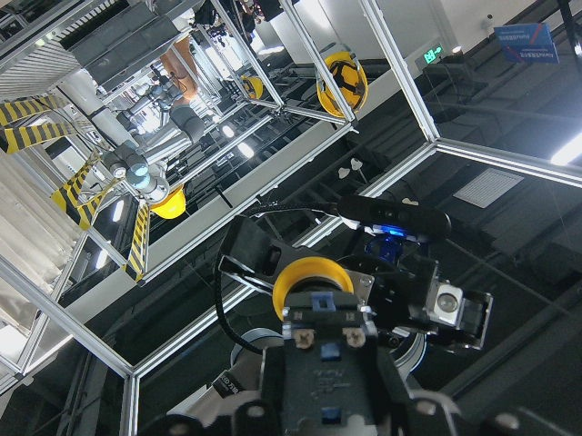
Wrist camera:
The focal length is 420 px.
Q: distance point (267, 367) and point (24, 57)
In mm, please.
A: 1510 millimetres
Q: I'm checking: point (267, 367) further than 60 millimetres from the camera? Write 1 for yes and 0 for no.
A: 1
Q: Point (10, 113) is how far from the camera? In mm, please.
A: 1543 millimetres
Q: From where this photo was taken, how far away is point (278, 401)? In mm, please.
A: 125 millimetres
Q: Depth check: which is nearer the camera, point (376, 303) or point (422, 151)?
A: point (376, 303)
